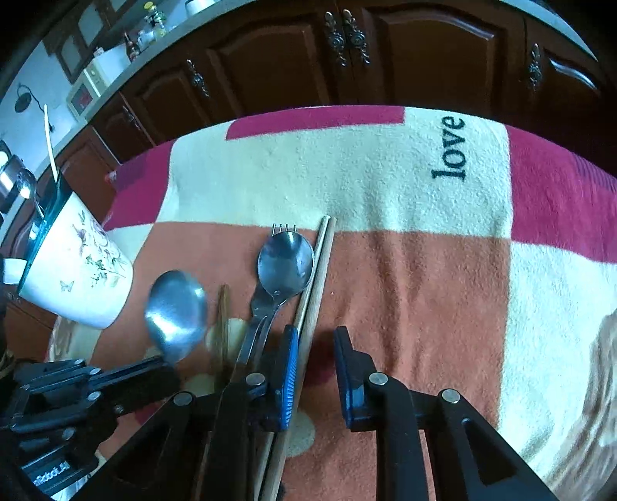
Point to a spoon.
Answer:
(176, 308)

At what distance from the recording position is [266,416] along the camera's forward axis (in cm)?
6.5

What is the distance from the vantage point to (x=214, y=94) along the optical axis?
50.0 cm

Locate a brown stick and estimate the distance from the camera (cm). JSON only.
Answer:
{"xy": [223, 324], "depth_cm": 15.1}

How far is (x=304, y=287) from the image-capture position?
0.144 metres

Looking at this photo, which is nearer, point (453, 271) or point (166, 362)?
point (166, 362)

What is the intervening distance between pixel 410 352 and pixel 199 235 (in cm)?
19.4

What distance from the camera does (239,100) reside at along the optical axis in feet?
1.693

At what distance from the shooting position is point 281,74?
1.400 ft

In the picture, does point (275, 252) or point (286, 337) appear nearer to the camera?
point (286, 337)

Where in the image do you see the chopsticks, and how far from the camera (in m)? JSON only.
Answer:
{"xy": [318, 278], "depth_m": 0.146}

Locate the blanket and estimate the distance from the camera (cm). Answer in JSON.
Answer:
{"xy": [386, 185], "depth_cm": 15.0}

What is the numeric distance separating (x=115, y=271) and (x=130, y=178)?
0.643ft

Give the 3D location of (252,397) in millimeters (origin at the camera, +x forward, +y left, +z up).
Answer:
(71, 19, -42)

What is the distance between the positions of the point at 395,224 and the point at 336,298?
2.43 inches

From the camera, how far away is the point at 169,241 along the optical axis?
0.694 feet

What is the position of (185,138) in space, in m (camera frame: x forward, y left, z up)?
(0.221, 0.148, 0.161)

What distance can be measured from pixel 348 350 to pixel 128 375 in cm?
10.9

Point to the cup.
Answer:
(77, 266)

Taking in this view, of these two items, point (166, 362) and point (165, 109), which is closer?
point (166, 362)

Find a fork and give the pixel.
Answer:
(284, 227)

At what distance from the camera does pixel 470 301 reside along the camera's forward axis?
0.384 feet

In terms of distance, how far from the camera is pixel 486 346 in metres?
0.104
